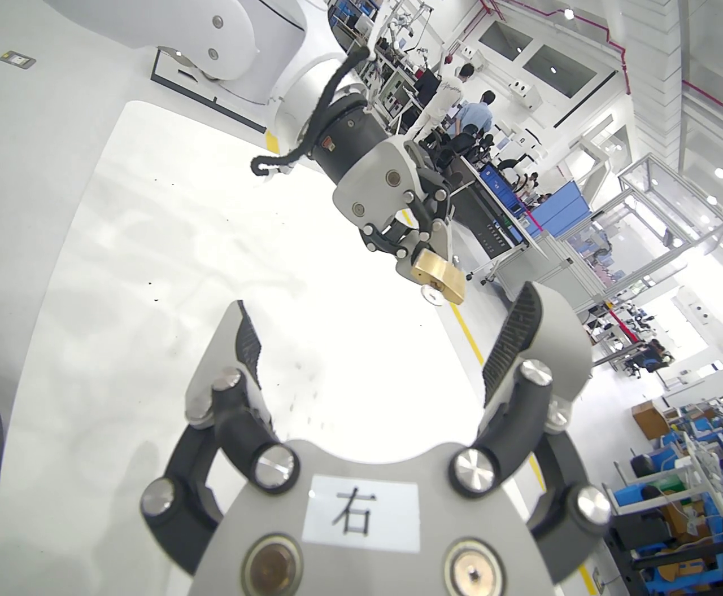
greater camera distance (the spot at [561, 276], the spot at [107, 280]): spot at [561, 276]
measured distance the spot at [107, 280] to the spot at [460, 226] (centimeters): 435
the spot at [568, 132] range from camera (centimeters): 523
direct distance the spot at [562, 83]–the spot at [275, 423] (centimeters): 759
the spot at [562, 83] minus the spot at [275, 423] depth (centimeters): 487
